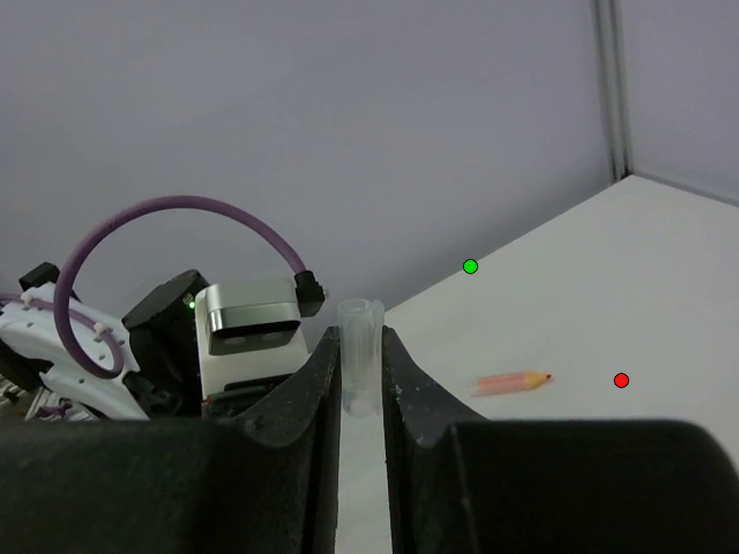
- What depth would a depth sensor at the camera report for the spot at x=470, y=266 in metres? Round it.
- 0.79 m
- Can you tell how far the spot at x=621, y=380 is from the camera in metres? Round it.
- 0.51 m
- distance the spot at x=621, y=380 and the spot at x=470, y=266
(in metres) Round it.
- 0.33 m
